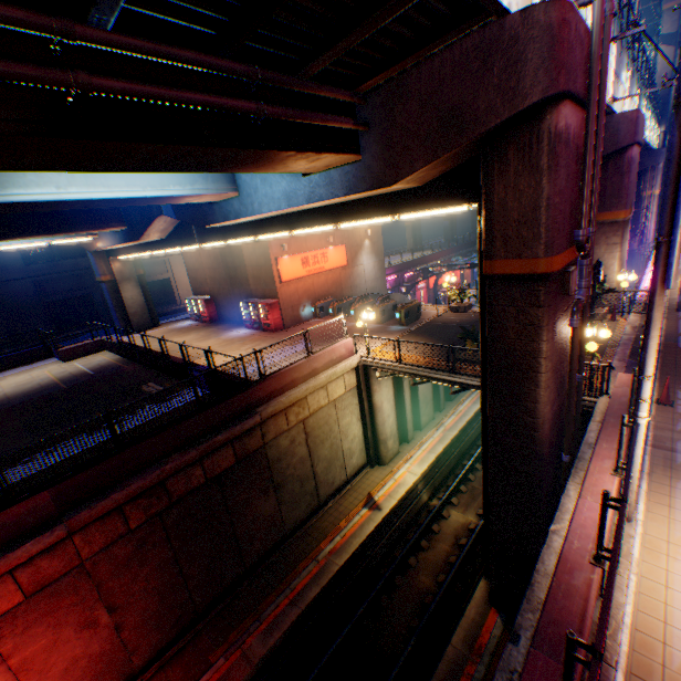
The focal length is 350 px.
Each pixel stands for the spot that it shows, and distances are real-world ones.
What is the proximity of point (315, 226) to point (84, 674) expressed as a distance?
14.9 metres

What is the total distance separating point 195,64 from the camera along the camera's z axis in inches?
211

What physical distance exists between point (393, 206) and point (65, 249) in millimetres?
38260

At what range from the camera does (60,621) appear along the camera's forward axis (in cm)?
934

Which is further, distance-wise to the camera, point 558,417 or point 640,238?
point 640,238

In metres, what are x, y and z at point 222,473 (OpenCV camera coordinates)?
(-4.11, 4.67, 12.43)

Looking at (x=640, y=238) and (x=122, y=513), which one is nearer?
(x=122, y=513)

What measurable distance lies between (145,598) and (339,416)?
9.46m

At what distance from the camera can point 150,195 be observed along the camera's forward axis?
10.3 metres

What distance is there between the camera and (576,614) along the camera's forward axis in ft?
15.2

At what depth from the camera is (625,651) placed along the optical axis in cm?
497

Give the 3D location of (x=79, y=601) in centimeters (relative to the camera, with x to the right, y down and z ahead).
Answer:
(-704, 706, 960)

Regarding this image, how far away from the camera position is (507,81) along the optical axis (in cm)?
628

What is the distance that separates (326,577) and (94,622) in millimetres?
7249

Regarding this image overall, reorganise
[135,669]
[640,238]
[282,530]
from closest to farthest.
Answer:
[135,669], [282,530], [640,238]

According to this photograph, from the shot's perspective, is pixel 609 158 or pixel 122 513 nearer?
pixel 122 513

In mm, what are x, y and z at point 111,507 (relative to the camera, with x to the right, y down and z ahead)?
(-6271, 4593, 9761)

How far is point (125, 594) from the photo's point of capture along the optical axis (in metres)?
10.5

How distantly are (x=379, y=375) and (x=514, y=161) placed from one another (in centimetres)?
1177

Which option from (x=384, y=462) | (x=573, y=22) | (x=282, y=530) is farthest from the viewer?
(x=384, y=462)

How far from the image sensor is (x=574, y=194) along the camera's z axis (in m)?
7.83

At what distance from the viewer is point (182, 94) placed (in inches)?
206

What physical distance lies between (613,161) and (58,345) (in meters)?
33.4
